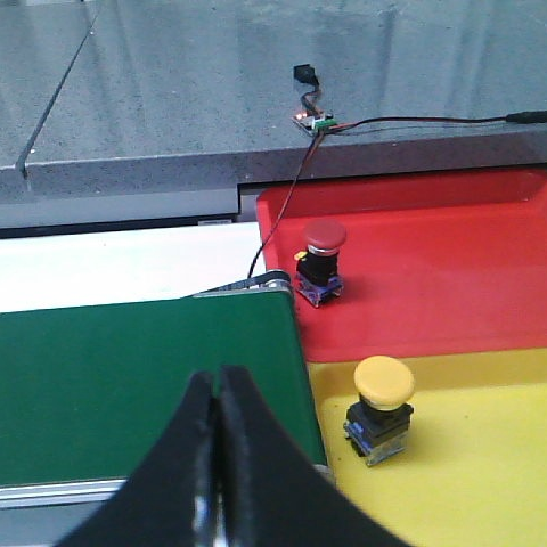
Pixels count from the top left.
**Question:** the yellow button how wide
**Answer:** Something like 1.4 in.

